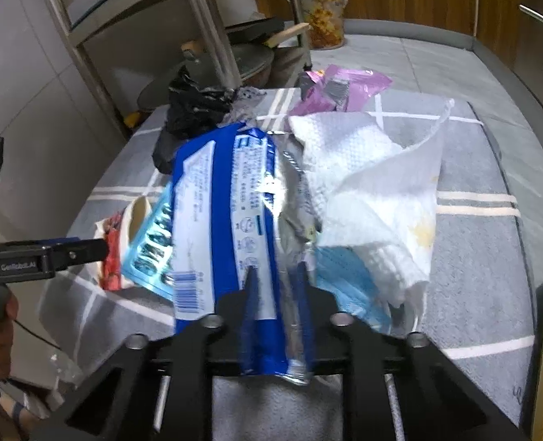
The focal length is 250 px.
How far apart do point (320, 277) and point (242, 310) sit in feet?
0.162

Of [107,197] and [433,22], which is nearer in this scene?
[107,197]

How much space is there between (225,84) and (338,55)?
0.807m

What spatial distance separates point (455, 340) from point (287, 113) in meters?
0.286

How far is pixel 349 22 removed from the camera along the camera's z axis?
96.6 centimetres

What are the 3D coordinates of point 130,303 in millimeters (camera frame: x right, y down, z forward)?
(-122, 73, 185)

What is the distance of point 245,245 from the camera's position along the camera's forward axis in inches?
5.13

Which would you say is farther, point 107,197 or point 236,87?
point 236,87

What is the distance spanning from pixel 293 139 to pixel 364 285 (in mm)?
124

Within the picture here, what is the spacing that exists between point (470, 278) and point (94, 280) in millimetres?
331

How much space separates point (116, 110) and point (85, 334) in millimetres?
516

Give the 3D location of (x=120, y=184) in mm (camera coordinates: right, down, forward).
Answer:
(-198, -45, 284)

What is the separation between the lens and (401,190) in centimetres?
14.9

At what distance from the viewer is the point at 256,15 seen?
2.259 ft

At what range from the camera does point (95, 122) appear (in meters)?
0.478

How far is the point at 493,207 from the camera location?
153mm

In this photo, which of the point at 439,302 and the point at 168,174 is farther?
the point at 168,174

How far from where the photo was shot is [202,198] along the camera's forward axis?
5.87 inches

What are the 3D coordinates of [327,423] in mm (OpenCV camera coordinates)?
(32, 122, 110)

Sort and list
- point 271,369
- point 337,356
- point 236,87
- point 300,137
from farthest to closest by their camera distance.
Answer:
point 236,87 → point 300,137 → point 271,369 → point 337,356

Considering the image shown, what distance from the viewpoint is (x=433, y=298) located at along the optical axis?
0.136m

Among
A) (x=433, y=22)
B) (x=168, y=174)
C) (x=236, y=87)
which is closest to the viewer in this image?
(x=168, y=174)

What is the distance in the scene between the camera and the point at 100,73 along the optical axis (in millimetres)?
443
